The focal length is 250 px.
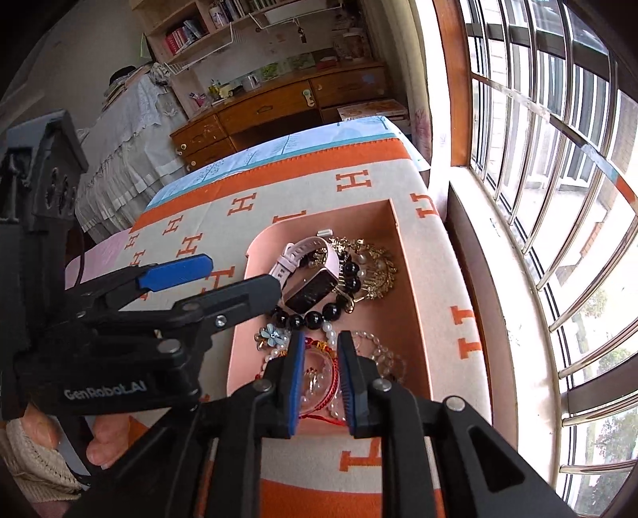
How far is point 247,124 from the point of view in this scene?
1.02 metres

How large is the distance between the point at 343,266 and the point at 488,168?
82.2cm

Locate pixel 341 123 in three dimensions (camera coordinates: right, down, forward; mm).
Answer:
(47, -331, 461)

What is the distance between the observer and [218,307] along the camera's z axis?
0.310 feet

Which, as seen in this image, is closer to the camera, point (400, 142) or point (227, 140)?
point (400, 142)

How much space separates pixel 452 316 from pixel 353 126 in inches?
16.86

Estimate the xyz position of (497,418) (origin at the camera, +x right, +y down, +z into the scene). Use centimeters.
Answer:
(46.0, 37.3, 42.3)

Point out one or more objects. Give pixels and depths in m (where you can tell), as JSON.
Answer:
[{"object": "pink watch", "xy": [311, 287], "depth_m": 0.178}, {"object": "pink tray", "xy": [407, 303]}, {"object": "black bead bracelet", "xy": [311, 319]}]

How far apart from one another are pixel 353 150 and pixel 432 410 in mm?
391

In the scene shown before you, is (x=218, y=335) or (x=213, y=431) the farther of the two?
(x=218, y=335)

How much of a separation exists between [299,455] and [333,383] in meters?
0.07

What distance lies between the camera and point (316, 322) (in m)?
0.18

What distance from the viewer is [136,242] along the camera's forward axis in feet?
1.44

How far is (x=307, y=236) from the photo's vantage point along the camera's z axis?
23.3 centimetres

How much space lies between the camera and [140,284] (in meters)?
0.13

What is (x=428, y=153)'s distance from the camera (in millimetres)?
628

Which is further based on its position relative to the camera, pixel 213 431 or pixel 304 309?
pixel 304 309

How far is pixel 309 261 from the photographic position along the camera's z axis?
229mm
